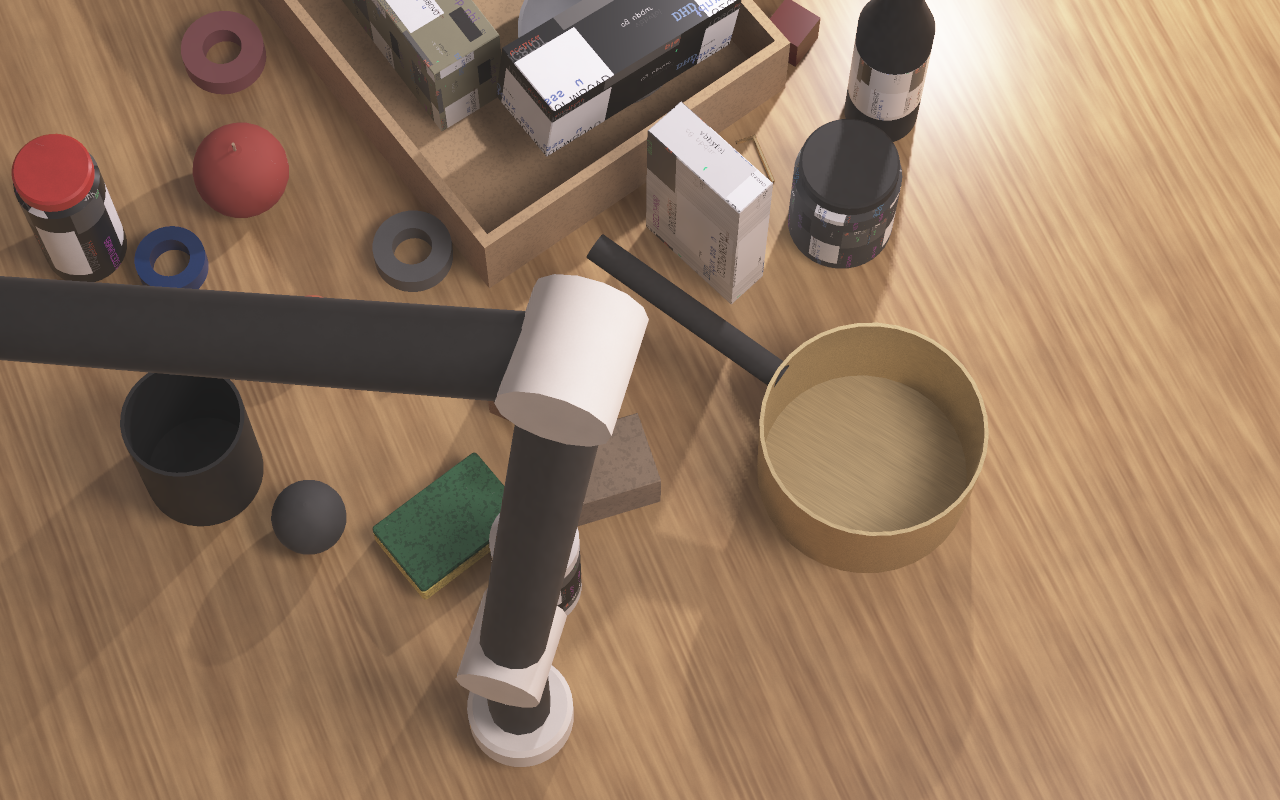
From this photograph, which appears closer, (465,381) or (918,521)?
(465,381)

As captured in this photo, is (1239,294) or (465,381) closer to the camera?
(465,381)

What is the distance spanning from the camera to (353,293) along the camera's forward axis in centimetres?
210.1

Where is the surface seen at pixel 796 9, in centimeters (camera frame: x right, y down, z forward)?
(12.8, -32.0, 216.1)

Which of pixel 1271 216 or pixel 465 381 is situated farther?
pixel 1271 216

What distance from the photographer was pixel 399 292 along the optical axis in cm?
210.1

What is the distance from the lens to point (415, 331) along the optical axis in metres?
1.308

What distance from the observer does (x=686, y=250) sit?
2.089 m

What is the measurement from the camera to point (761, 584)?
6.599 feet

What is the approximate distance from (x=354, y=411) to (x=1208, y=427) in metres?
0.667

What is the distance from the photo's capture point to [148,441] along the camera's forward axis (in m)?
2.025

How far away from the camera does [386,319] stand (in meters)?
1.317

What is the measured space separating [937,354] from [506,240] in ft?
1.131

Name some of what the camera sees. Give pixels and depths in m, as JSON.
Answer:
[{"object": "jar", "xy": [844, 193], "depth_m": 2.013}, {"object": "hex key", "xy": [760, 154], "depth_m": 2.145}]

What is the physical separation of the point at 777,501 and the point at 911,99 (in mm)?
355

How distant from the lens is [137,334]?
1.376 meters

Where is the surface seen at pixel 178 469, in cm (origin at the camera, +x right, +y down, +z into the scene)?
(-35.7, 5.4, 204.0)

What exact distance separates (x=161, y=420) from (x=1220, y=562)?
0.818 metres
